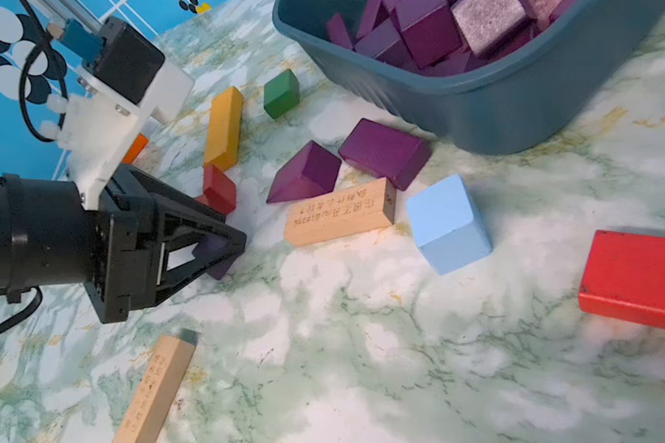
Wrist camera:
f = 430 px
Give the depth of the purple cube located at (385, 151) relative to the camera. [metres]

around 0.265 m

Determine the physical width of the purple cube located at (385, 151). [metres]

around 0.031 m

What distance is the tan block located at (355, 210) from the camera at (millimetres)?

around 257 mm

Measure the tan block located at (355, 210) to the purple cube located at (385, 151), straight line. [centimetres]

around 4.0 cm

